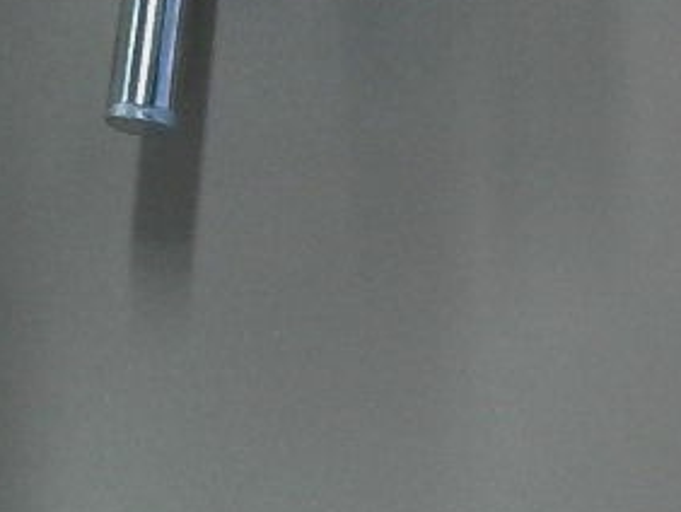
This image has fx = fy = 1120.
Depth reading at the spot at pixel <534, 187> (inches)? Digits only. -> 13.5
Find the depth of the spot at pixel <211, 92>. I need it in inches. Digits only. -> 13.2
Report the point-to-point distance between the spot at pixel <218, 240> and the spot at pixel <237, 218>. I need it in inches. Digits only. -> 0.3
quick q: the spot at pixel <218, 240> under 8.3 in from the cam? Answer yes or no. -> no
